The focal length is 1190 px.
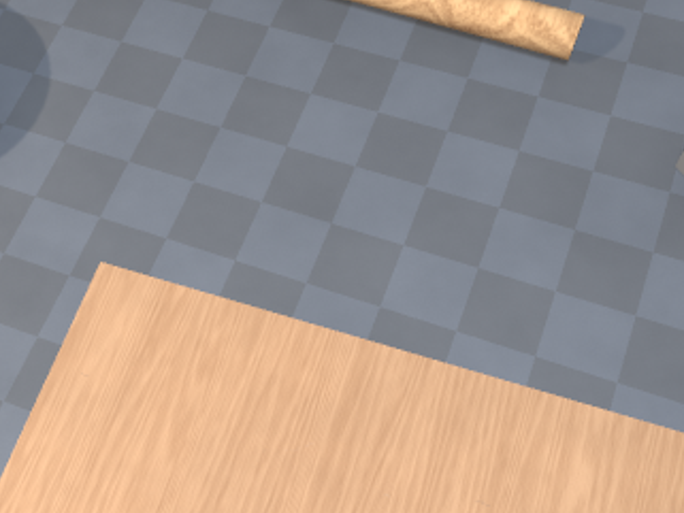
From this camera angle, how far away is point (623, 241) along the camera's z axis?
24.67 inches

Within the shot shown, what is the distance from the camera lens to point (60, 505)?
1.747 feet

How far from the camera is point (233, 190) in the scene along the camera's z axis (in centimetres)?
62.9

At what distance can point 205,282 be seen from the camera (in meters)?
0.600
